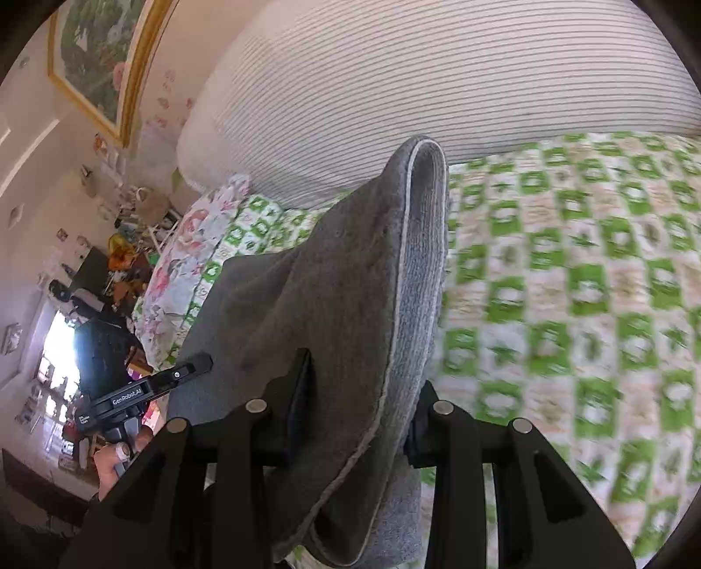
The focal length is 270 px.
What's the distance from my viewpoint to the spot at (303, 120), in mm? Somewhere near 431 millimetres.
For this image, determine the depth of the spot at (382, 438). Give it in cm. Close to 7.6 centimetres.
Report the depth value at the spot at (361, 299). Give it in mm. It's 94 millimetres away.
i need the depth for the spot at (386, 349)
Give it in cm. Approximately 8.2 centimetres.
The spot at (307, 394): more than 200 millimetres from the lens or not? no
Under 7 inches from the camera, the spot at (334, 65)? no
